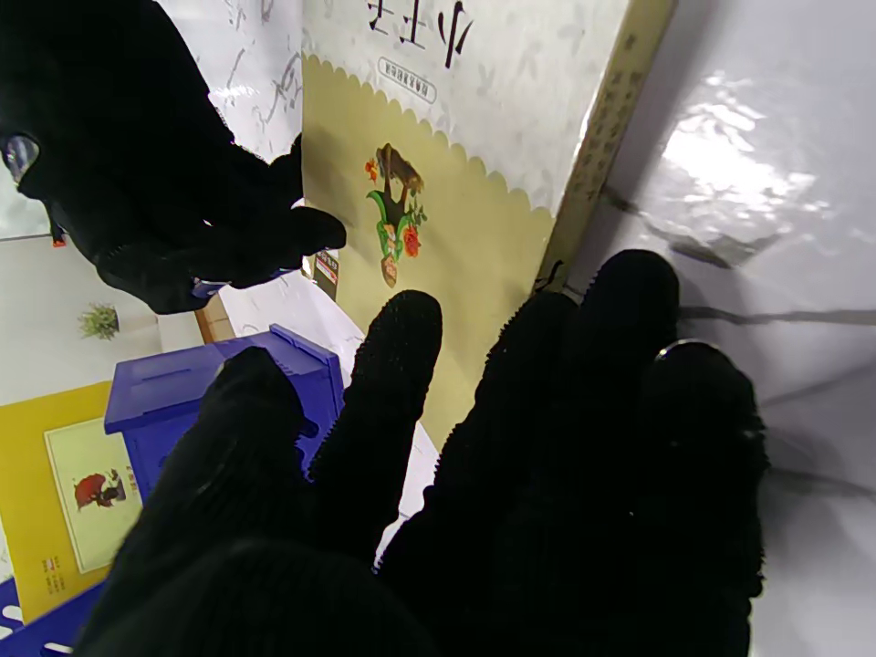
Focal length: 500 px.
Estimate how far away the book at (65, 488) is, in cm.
34.4
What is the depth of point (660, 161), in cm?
9.5
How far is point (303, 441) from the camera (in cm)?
30.1
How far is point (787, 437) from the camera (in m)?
0.087
